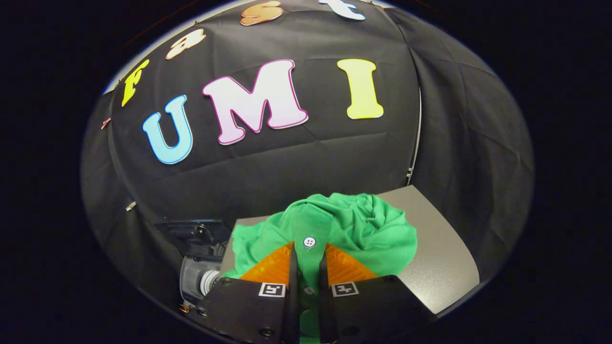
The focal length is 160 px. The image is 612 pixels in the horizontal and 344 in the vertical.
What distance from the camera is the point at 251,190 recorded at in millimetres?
658

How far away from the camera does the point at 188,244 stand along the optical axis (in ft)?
1.160

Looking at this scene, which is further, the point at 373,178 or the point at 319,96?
the point at 373,178

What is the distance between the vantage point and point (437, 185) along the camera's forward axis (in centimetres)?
53.3

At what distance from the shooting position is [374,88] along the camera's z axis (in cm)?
47.2

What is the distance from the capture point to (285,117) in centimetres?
52.6

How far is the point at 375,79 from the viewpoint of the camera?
17.73 inches

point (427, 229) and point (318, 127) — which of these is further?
point (318, 127)

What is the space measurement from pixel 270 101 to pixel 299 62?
203mm

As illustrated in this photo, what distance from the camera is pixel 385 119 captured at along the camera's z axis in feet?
1.787

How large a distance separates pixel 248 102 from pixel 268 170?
320 mm

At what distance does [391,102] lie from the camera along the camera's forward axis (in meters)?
0.504

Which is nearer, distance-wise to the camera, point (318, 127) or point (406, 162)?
point (318, 127)

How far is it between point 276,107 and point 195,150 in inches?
15.71

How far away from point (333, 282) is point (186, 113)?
749 mm

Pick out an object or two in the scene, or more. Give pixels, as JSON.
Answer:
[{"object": "green polo shirt", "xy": [363, 229]}, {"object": "white button", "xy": [310, 242]}]

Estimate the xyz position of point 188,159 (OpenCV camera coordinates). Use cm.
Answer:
(-54.5, -9.7, 53.9)

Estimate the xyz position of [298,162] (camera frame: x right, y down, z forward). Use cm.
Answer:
(-4.7, -7.2, 62.1)
